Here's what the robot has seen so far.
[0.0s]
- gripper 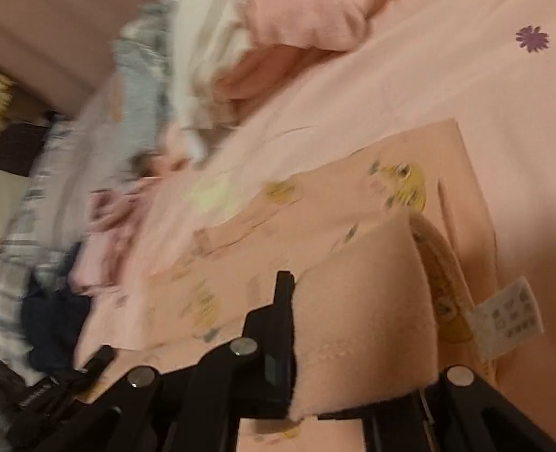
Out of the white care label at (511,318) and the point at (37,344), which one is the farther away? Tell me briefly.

The point at (37,344) lies farther out.

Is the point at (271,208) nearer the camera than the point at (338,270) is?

No.

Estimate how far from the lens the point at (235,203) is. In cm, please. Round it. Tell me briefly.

Depth: 34 centimetres.

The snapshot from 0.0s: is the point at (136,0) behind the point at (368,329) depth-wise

Yes.

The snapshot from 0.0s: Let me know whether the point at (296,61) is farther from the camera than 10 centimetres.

Yes.

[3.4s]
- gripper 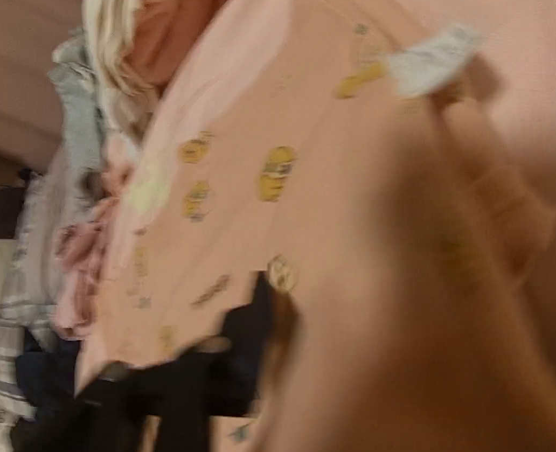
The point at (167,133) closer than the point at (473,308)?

No.

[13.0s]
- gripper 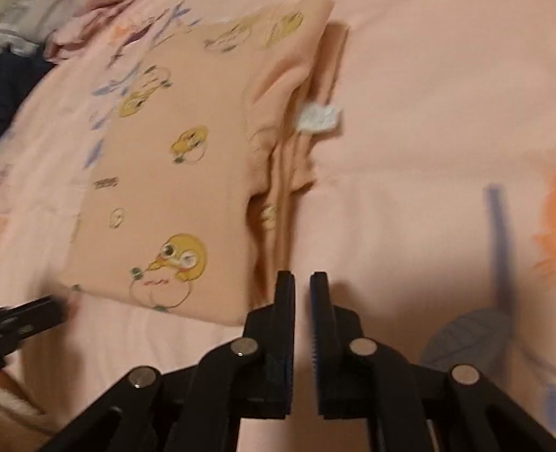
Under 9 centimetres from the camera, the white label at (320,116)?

No.

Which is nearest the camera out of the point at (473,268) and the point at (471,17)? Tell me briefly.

The point at (473,268) is nearer the lens.

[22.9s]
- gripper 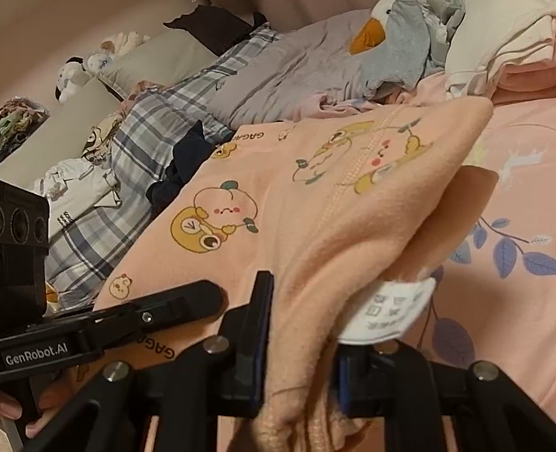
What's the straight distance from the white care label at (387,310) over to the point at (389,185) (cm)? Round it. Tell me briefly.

roughly 4 centimetres

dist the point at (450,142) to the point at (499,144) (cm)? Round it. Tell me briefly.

Straight line: 34 centimetres.

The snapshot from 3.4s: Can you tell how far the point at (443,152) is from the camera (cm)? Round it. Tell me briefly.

8 centimetres.

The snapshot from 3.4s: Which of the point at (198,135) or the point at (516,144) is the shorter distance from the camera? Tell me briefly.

Pretty sure it's the point at (516,144).

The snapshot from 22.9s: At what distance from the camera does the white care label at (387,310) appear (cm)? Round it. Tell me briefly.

8 centimetres, roughly.

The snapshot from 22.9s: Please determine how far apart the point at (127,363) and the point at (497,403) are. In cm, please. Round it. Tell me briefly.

Estimated: 9 centimetres.

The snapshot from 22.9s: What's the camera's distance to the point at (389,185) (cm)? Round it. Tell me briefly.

It's roughly 9 centimetres from the lens.

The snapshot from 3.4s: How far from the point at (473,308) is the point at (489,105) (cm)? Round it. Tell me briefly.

~6 centimetres

